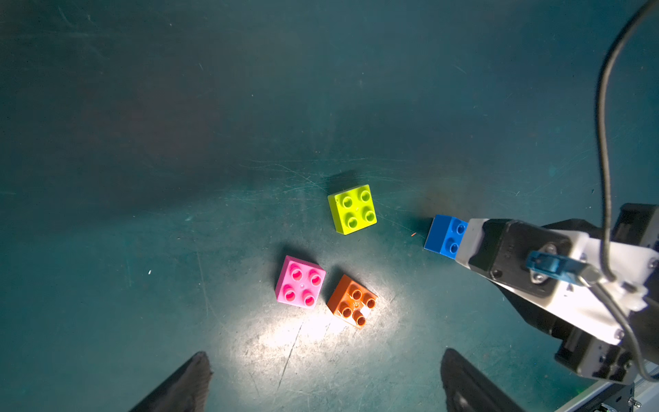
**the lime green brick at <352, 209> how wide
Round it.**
4 centimeters

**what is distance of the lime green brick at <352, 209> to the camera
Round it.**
19 centimeters

